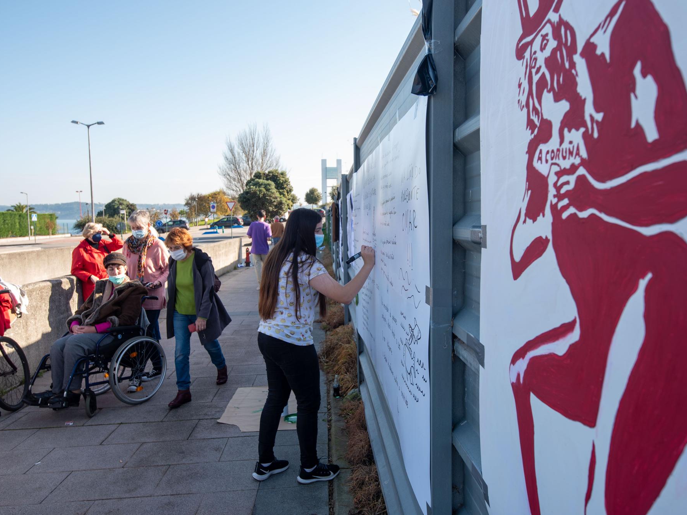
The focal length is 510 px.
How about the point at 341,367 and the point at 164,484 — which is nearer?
the point at 164,484

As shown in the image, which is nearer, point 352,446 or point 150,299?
point 352,446

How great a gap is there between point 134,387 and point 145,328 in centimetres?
64

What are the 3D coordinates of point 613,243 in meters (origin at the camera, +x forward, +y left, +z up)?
(0.79, -0.42, 0.02)

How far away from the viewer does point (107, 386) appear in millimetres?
5516

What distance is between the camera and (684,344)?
2.10 feet

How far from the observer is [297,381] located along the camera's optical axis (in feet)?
11.3

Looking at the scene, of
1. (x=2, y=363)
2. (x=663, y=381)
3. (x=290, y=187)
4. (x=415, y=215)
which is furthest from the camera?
(x=290, y=187)

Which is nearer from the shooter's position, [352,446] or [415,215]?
[415,215]

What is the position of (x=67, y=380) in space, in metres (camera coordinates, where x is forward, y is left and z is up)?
(4.86, 2.60, -1.16)

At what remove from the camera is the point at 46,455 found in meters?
4.25

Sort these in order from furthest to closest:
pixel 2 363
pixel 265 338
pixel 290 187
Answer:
pixel 290 187 > pixel 2 363 > pixel 265 338

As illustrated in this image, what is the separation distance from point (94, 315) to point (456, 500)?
436 centimetres

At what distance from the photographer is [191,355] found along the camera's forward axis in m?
7.32

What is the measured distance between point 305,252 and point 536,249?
2381mm

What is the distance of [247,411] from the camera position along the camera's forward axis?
16.7ft

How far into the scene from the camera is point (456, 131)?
1698 millimetres

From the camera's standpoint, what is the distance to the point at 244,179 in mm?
45731

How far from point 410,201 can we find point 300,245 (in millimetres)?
1317

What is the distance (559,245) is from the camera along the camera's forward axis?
3.16 feet

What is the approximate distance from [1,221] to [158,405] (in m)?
52.1

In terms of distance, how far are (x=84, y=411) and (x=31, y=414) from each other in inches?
19.8

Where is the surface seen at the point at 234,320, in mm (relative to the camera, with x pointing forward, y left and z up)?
(9750, 2065, -1197)
